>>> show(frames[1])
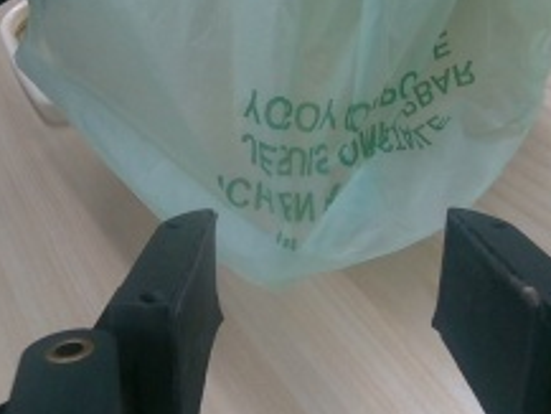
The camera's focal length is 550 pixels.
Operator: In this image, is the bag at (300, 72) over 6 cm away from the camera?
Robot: yes
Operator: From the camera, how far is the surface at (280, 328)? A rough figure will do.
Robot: The depth of the surface at (280, 328) is 23 cm.
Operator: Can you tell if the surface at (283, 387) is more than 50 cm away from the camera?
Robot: no
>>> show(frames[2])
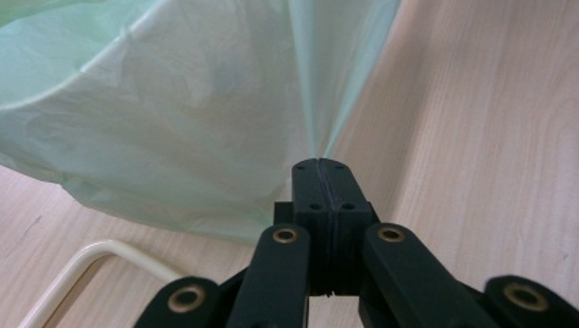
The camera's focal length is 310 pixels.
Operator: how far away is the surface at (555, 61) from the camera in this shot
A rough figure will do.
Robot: The camera is separated from the surface at (555, 61) by 22 cm.
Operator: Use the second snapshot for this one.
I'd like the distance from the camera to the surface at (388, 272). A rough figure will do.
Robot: From the lens, the surface at (388, 272) is about 6 cm away.
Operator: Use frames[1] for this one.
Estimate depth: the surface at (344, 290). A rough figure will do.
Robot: From the lens, the surface at (344, 290) is about 23 cm away.
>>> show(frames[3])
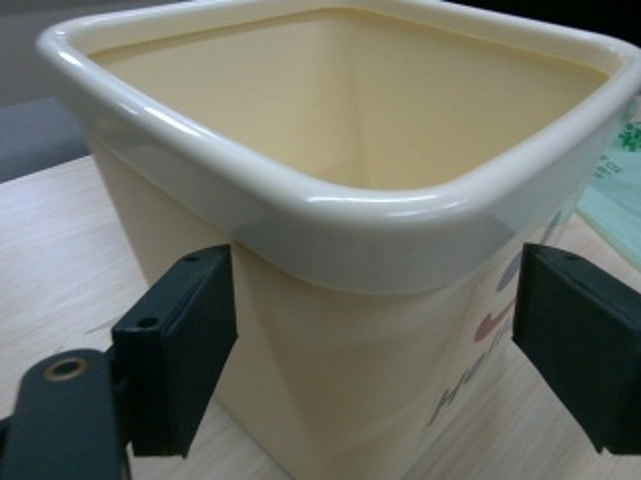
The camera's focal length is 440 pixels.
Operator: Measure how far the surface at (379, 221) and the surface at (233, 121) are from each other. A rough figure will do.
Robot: The 3D distance between the surface at (379, 221) and the surface at (233, 121) comes to 20 cm.
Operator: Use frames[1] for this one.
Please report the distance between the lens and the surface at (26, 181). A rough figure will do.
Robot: The camera sees the surface at (26, 181) at a depth of 33 cm.
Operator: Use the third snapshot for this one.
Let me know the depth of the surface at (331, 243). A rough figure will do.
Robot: Measured from the camera, the surface at (331, 243) is 7 cm away.
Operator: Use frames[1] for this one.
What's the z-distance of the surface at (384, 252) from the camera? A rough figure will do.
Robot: The distance between the lens and the surface at (384, 252) is 15 cm.
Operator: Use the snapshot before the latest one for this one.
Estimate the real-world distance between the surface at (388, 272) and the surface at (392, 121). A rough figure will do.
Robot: The distance separating the surface at (388, 272) and the surface at (392, 121) is roughly 18 cm.
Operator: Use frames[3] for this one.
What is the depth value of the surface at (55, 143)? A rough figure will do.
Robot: Measured from the camera, the surface at (55, 143) is 181 cm away.
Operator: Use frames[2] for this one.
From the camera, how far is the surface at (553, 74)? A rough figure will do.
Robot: The camera sees the surface at (553, 74) at a depth of 22 cm.
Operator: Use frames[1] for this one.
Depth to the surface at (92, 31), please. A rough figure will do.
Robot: The distance between the lens and the surface at (92, 31) is 16 cm.
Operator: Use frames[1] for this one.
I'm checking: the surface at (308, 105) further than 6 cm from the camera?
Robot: yes
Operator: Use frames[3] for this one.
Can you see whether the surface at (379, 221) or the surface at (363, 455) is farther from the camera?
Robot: Seen from the camera, of the surface at (379, 221) and the surface at (363, 455) the further one is the surface at (363, 455).
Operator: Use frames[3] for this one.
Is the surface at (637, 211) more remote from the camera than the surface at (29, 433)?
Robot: yes
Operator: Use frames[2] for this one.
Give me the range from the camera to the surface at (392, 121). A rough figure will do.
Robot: As far as I can tell, the surface at (392, 121) is 22 cm from the camera.
